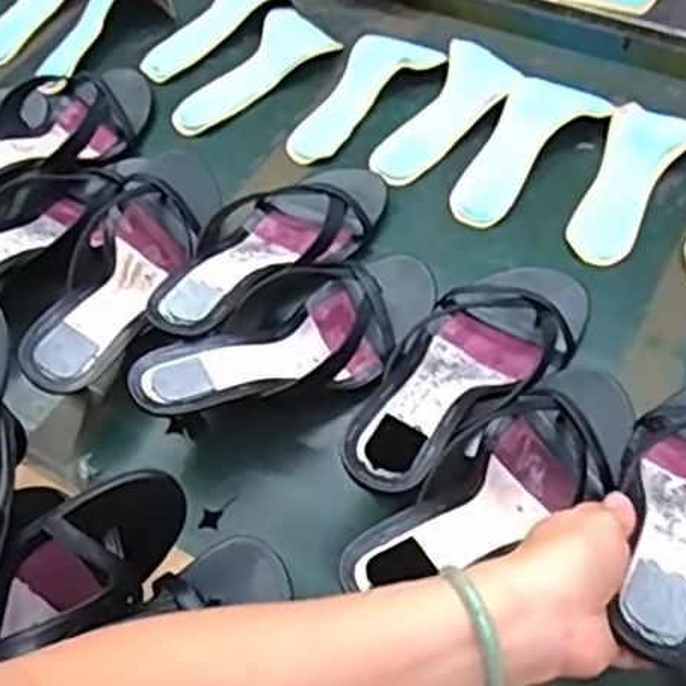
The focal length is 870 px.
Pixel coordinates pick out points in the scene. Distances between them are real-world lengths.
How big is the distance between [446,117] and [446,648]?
51.9 cm

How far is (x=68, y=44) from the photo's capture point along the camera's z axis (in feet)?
2.817

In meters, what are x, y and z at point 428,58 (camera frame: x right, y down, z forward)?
(0.078, -0.264, 0.816)

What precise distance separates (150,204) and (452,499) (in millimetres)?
346

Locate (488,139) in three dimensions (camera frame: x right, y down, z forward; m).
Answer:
(0.123, -0.173, 0.752)

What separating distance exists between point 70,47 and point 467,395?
56.4cm

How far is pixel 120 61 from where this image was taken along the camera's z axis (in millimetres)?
849

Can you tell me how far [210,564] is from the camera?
1.620ft

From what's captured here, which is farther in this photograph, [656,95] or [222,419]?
[656,95]

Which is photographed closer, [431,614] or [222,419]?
[431,614]

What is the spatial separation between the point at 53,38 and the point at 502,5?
452 millimetres

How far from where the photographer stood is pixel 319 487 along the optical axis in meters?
0.572

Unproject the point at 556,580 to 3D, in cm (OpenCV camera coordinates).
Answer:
(9.3, 10.4, 38.3)

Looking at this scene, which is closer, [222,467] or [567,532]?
[567,532]

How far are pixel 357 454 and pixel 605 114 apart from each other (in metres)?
0.415

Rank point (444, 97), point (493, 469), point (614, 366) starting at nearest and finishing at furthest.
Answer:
point (493, 469) → point (614, 366) → point (444, 97)

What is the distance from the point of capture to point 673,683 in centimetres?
51.1

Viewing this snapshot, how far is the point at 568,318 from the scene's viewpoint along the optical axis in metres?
0.640

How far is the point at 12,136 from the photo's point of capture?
28.03 inches

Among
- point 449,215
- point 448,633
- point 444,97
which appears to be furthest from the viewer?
point 444,97

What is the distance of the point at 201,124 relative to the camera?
79.0 centimetres

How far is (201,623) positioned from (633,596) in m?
0.218

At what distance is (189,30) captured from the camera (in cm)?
86.5
